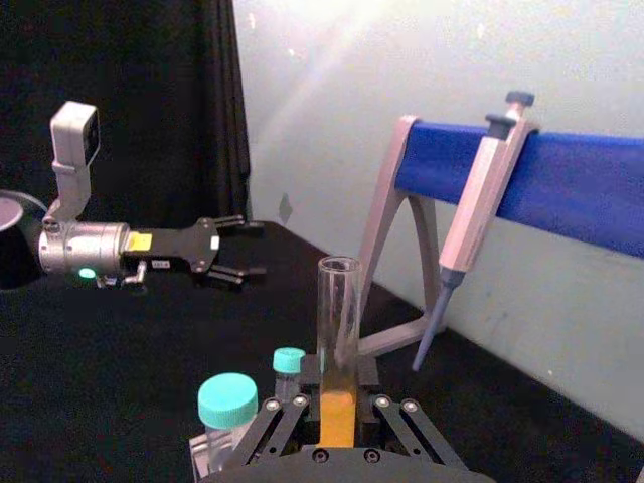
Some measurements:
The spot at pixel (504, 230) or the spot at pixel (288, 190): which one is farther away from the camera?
the spot at pixel (288, 190)
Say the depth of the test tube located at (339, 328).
approximately 5.5 inches
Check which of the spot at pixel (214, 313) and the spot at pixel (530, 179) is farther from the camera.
the spot at pixel (214, 313)
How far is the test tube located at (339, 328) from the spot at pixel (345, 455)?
approximately 1.8 inches
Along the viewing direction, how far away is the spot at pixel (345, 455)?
approximately 3.9 inches
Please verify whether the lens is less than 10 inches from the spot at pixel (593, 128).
no
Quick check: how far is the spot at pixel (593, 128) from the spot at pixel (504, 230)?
approximately 5.4 inches
